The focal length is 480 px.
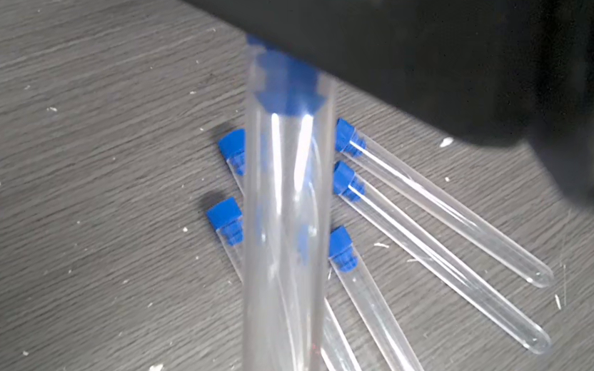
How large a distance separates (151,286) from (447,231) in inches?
6.70

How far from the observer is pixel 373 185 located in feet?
0.90

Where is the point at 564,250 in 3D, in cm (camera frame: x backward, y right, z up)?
(-31.8, 16.9, -3.9)

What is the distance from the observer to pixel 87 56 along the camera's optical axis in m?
0.23

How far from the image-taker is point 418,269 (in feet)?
0.90

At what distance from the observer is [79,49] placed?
23.2 cm

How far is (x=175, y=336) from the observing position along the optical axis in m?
0.22

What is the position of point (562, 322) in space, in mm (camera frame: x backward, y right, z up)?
(-304, 161, -78)

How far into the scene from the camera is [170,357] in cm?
21.5

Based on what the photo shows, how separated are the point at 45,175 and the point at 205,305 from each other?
0.307ft

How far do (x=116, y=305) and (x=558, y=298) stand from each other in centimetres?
26.1

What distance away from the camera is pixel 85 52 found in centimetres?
23.3

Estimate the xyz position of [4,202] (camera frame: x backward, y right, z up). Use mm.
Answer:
(-204, -131, -7)

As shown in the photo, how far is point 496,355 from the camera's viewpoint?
281mm

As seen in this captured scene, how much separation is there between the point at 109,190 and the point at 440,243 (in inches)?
7.27

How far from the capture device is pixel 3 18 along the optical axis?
22.1 cm

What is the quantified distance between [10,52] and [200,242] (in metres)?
0.12
